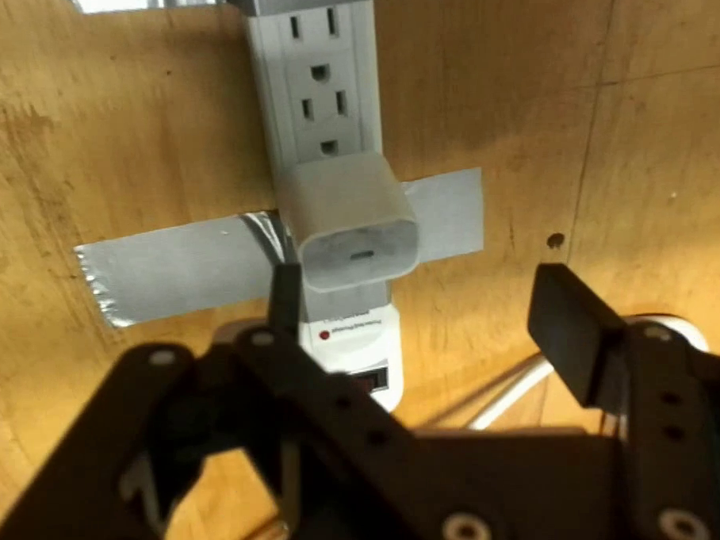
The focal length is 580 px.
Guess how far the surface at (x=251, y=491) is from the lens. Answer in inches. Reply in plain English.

From the viewpoint of this photo, the surface at (x=251, y=491) is 14.5 in away.

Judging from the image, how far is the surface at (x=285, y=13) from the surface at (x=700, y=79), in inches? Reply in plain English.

The segment joining the surface at (x=285, y=13) and the surface at (x=700, y=79) has a length of 7.9 in.

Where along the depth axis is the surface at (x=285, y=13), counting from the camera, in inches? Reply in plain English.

The depth of the surface at (x=285, y=13) is 7.7 in.

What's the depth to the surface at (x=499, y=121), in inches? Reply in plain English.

The depth of the surface at (x=499, y=121) is 10.5 in.

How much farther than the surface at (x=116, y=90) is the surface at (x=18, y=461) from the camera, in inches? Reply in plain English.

The surface at (x=18, y=461) is farther from the camera than the surface at (x=116, y=90) by 3.5 in.

